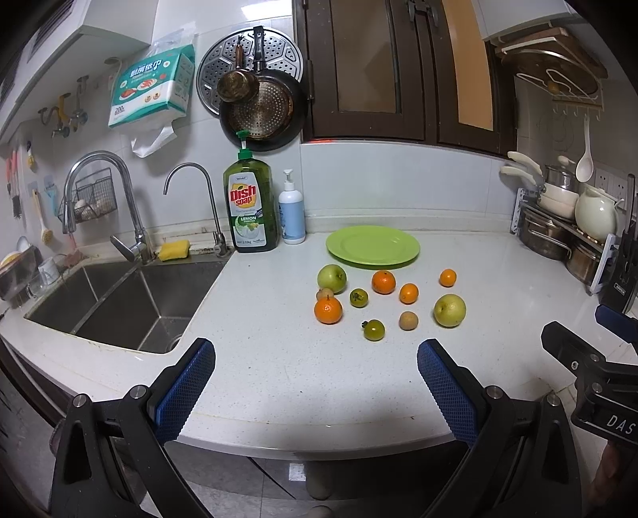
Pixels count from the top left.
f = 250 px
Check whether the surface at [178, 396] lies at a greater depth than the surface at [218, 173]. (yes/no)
no

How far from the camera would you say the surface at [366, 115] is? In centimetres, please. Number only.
58.8

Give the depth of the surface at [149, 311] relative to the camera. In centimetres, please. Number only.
64.1

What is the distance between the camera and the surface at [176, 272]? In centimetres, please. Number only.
61.6

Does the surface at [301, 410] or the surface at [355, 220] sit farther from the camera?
surface at [355, 220]

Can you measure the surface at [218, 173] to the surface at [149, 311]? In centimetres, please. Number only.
47.5

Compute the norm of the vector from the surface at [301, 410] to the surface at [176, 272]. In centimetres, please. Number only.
55.8

